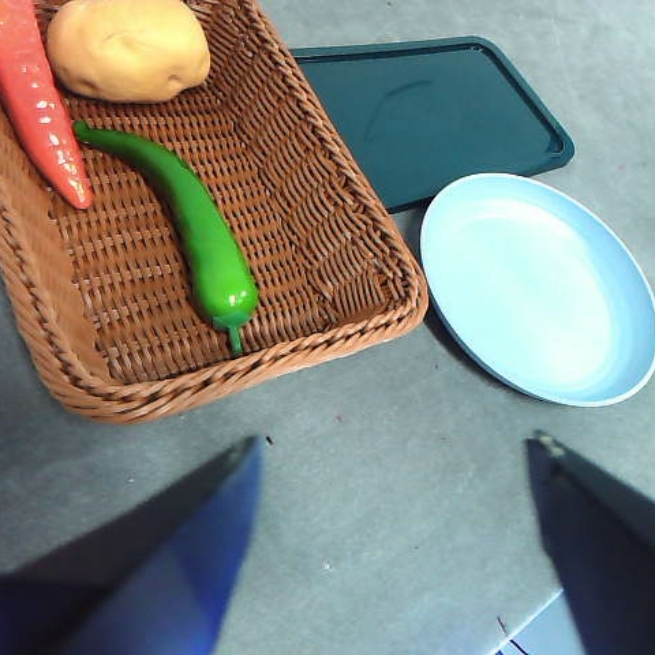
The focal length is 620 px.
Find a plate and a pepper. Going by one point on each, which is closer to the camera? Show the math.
Plate: at (539, 289), depth: about 47.1 cm
Pepper: at (227, 294), depth: about 31.7 cm
Comparison: 31.7 < 47.1
Answer: pepper
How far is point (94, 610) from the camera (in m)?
0.072
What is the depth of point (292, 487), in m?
0.323
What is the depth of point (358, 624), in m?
0.303
